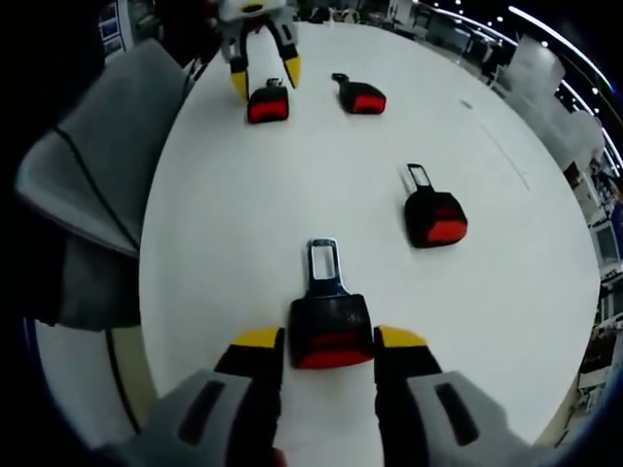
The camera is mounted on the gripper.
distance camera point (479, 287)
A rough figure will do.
Around 150 millimeters

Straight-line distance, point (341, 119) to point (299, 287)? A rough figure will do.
Around 210 millimeters

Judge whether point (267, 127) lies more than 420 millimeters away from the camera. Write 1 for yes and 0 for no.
0

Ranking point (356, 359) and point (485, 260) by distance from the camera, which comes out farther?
Point (485, 260)

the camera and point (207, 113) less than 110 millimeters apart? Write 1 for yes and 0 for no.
0

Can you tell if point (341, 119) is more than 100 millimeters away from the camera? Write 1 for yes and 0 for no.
1

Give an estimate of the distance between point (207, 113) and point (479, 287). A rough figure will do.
Around 410 millimeters

